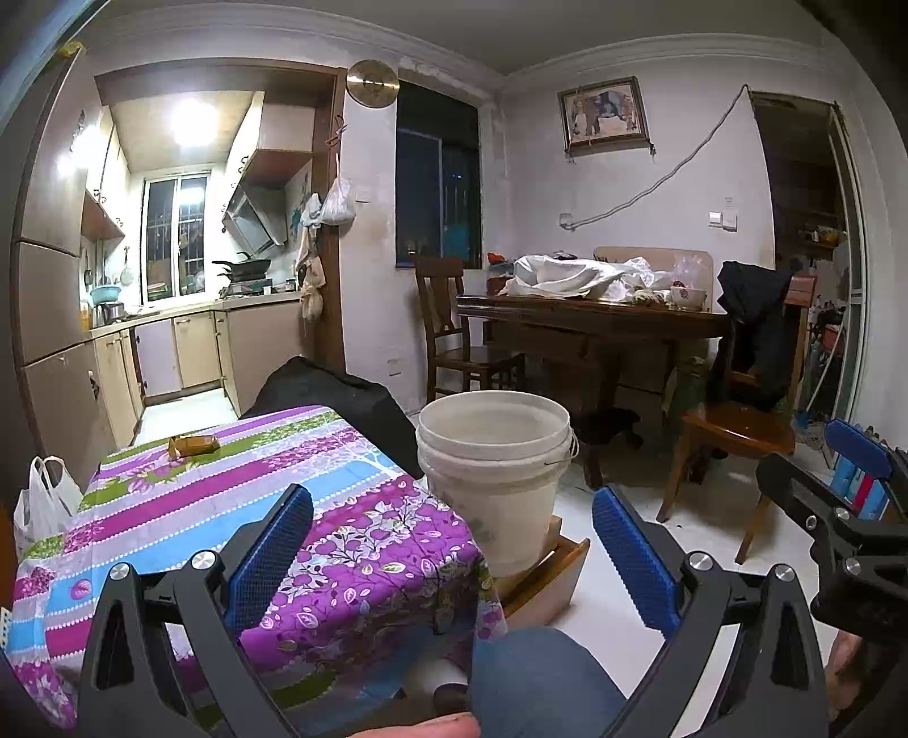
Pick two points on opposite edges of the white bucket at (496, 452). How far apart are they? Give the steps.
True size ≈ 22.0 cm
Edges: (418, 453), (554, 498)
Apparent size = √((554 − 418)² + (498 − 453)²) = 143 px
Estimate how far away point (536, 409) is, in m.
0.634
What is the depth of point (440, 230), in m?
2.161
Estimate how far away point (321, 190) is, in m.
1.559
